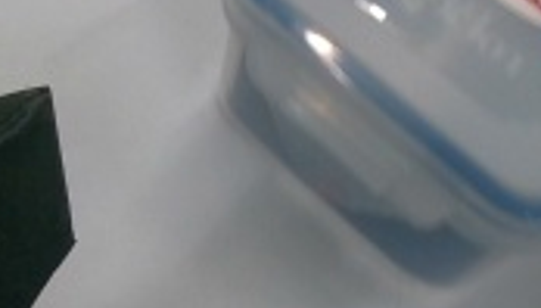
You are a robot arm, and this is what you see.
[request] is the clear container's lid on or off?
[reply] The lid looks to be on.
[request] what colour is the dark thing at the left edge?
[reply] very dark green, nearly black
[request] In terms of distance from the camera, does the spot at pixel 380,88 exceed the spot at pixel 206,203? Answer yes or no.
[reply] No.
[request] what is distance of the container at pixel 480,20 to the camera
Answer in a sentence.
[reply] I'd estimate 13.9 centimetres.
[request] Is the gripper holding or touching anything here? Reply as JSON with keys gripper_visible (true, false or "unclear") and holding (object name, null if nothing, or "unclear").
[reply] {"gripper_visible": "unclear", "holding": "unclear"}
